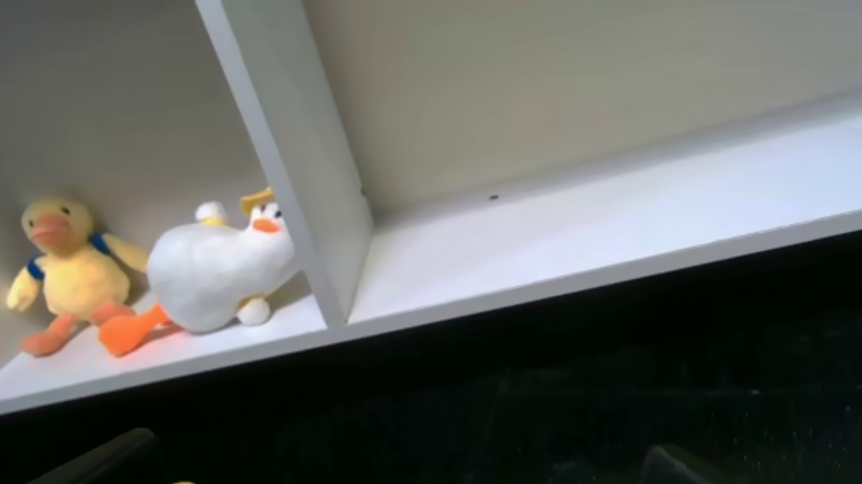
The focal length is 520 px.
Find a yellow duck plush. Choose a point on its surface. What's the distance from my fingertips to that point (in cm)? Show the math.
Where the fingertips would meet: at (409, 444), depth ~ 9.9 cm
Yellow duck plush: at (82, 274), depth ~ 42.7 cm
Ahead = object depth - fingertip depth = 42.7 - 9.9 = 32.8 cm
Right of the fingertips ~ -27.3 cm
Down from the fingertips ~ -4.0 cm
Distance = sqrt(ahead**2 + right**2 + down**2) = sqrt(32.8**2 + (-27.3)**2 + (-4.0)**2) = 42.9 cm
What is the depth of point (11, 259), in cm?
44.1
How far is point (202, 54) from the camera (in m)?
0.396
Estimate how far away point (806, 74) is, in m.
0.434
